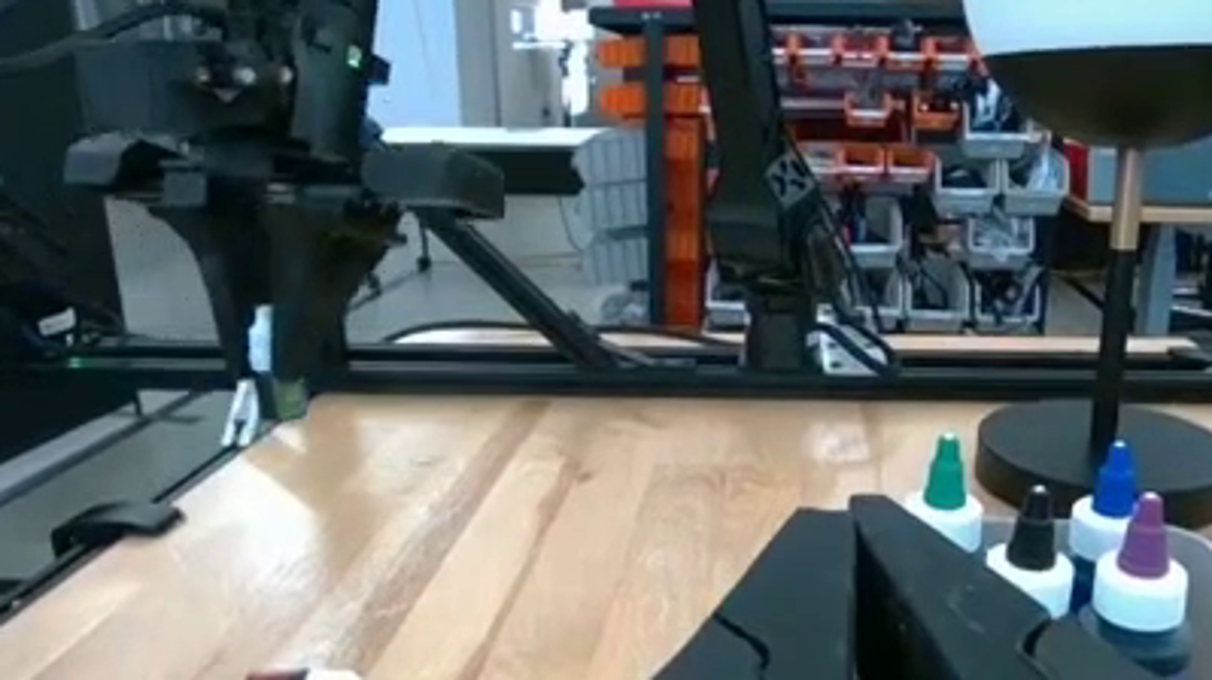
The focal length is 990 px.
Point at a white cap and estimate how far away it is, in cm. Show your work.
Location: (1134, 602)
Endpoints: (1093, 588), (1186, 601)
Size in the image = √((1186 - 1093)² + (601 - 588)²) = 94 px
Physical size ≈ 2.8 cm
Depth = focal length · physical size / size in the image = 990 · 2.8 / 94 = 29.5 cm
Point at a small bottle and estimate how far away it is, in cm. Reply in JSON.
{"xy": [1028, 554], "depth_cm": 30.8}
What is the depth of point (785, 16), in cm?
210.2
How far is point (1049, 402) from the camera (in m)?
0.663
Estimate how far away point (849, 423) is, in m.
0.698
